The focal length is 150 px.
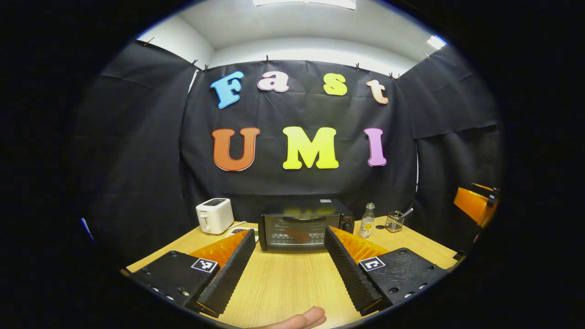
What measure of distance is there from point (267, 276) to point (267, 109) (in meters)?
0.96

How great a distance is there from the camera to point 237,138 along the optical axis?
0.84 m

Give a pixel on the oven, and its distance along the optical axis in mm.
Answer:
(305, 227), 454 mm

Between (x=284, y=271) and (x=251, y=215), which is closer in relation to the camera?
(x=284, y=271)

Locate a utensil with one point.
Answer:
[394, 221]

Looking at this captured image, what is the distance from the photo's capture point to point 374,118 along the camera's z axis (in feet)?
2.79

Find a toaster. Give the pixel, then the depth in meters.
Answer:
[215, 215], 0.548 meters

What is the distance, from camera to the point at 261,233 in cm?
45.0

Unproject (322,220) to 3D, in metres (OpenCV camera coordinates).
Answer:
(0.107, 0.196, 0.445)

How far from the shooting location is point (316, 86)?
85.7cm

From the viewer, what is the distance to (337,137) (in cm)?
86.0

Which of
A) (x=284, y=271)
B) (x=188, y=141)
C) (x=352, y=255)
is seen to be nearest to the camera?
(x=352, y=255)

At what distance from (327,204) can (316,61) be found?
1167 mm

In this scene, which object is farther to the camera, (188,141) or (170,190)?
(188,141)

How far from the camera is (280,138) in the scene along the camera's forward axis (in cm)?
84.1

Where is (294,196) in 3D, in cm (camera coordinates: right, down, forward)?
(2.3, 18.6, 81.8)

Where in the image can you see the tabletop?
[283, 283]

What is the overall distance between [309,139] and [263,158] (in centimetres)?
30.1

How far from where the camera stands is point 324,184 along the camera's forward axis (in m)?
0.82

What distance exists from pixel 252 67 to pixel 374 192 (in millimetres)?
1342

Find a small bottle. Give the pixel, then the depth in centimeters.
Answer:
(367, 220), 51.0 centimeters

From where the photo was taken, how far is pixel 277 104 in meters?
0.86
